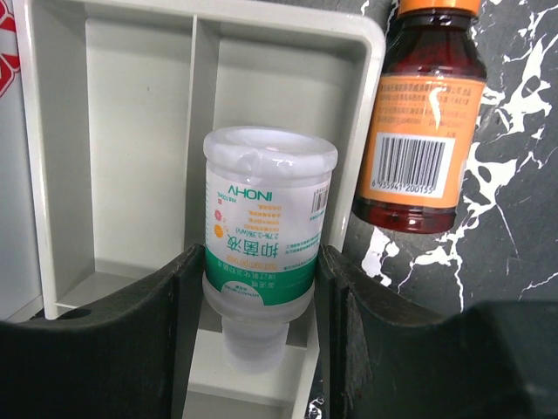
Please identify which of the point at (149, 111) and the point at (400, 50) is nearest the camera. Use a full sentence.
Between the point at (149, 111) and the point at (400, 50), the one closer to the camera is the point at (400, 50).

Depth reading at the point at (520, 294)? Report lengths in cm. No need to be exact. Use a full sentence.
The point at (520, 294) has a depth from the camera of 19 centimetres.

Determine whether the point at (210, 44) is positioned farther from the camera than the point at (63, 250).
Nope

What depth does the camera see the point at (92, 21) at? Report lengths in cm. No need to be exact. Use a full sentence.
The image puts the point at (92, 21) at a depth of 16 centimetres.

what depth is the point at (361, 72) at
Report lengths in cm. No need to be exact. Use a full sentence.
The point at (361, 72) lies at roughly 13 centimetres from the camera.

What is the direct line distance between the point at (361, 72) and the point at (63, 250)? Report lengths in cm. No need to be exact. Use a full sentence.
Taking depth into account, the point at (361, 72) and the point at (63, 250) are 17 centimetres apart.

